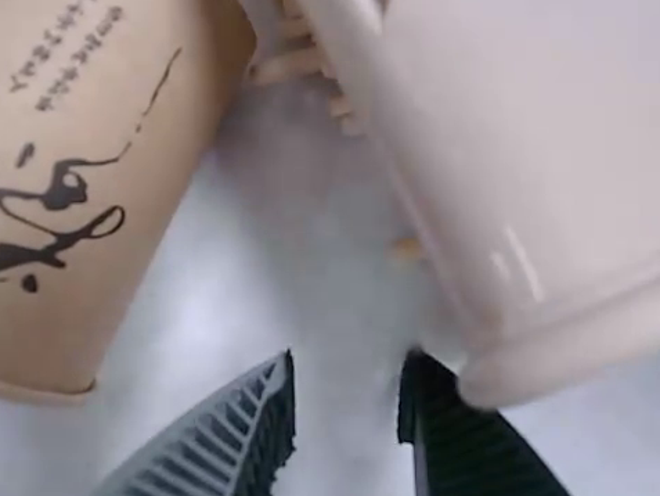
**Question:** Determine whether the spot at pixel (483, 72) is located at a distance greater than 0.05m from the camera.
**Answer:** Yes

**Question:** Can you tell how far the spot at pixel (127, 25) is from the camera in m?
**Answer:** Approx. 0.114m

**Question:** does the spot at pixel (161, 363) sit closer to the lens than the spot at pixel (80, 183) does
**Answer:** No

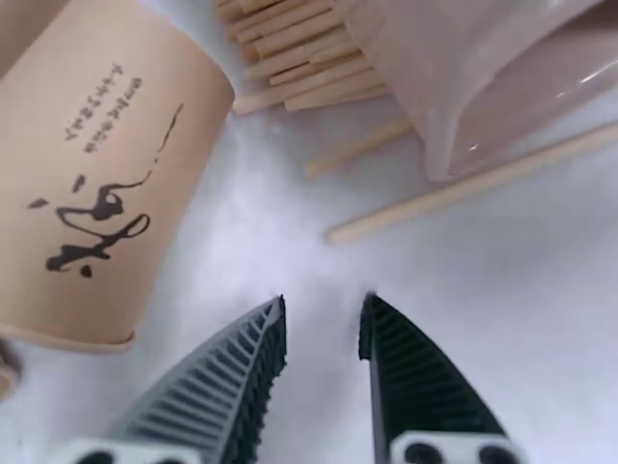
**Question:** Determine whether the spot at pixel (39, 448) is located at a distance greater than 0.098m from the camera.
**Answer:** Yes

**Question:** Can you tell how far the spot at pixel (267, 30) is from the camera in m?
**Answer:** Approx. 0.157m

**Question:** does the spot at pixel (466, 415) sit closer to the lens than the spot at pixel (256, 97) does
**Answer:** Yes

